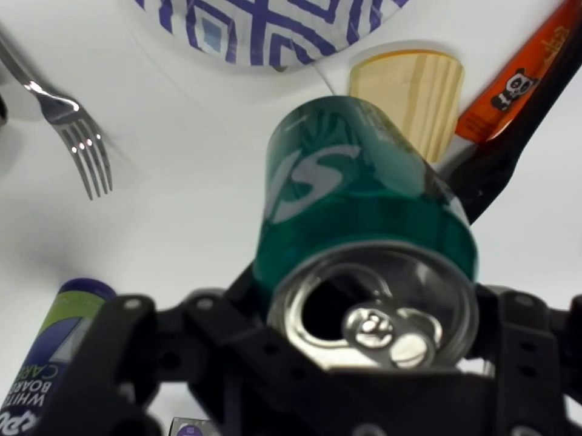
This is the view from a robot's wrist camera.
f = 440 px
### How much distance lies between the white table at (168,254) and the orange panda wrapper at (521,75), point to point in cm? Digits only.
25

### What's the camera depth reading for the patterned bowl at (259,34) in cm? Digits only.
21

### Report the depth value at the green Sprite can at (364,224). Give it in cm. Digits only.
12

